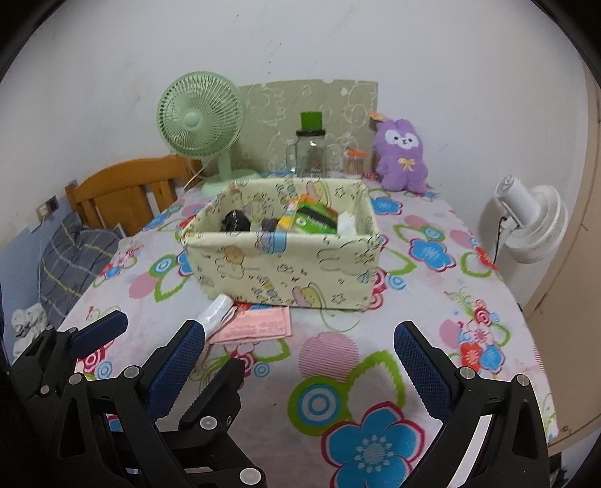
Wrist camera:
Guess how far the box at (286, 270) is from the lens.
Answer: 8.6 inches.
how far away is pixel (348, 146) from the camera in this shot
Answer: 23.8 inches.
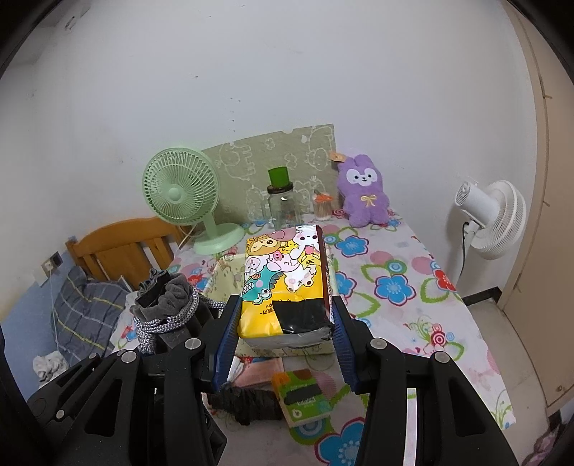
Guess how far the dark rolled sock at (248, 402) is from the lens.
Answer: 8.7 inches.
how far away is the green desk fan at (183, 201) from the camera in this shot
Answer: 19.4 inches.
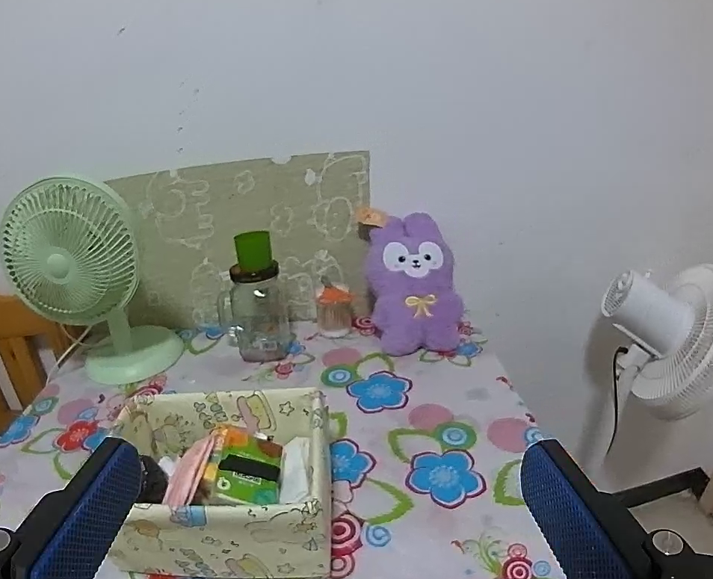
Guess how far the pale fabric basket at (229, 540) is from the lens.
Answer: 11.4 inches.
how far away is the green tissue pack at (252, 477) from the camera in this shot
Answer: 13.4 inches.
